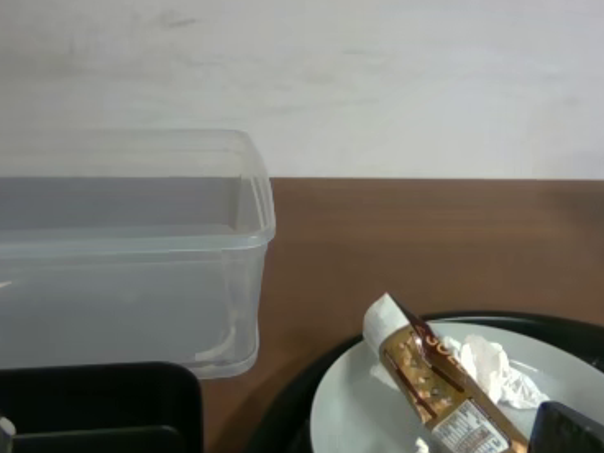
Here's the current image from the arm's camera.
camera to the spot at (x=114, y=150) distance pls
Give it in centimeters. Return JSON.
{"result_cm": 44.3}
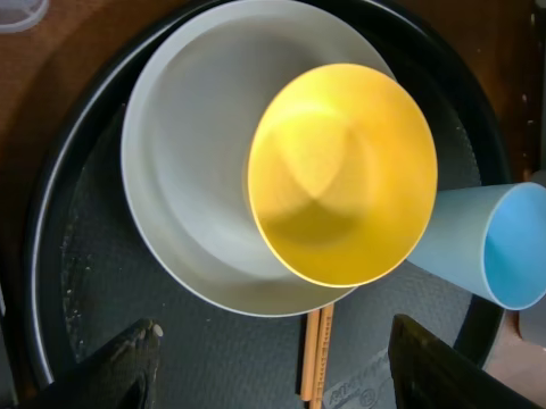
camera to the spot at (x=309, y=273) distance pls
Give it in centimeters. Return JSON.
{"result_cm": 20.3}
